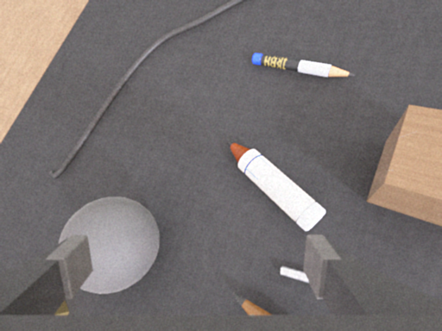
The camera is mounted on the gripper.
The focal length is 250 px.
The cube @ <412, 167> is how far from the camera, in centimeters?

Close to 12.1 centimetres.

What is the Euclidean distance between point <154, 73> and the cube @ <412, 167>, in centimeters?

It's about 25.1 centimetres.

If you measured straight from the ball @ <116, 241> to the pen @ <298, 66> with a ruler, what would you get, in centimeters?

The distance is about 19.3 centimetres.

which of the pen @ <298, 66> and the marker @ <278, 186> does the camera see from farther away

Farther: the pen

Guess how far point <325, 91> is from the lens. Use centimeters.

Around 19.9 centimetres.

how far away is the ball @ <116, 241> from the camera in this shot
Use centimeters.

Roughly 15.2 centimetres from the viewpoint.

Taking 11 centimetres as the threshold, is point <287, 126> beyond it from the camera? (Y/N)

Y

